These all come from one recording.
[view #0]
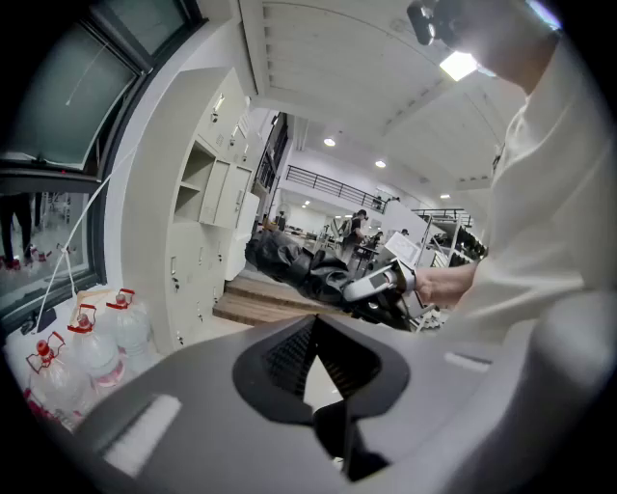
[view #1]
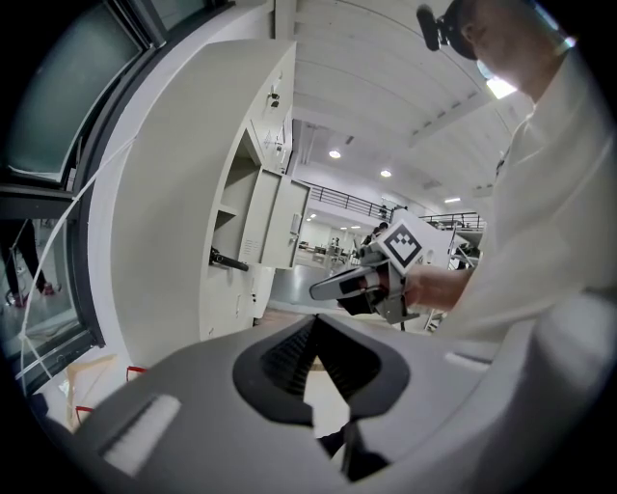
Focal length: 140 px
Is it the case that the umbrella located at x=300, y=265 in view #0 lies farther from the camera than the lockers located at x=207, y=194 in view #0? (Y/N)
N.

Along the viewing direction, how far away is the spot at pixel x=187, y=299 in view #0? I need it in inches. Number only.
30.7

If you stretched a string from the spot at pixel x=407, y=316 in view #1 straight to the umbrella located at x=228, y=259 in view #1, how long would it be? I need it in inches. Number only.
20.2

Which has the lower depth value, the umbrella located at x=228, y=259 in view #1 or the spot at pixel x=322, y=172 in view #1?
umbrella located at x=228, y=259 in view #1

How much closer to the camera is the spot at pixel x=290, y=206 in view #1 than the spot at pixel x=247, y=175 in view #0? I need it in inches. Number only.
8.6

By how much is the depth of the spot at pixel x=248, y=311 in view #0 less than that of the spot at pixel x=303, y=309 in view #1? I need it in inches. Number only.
13.4

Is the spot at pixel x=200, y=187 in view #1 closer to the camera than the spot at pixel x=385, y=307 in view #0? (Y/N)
N.

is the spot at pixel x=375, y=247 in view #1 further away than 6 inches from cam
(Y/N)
Y.

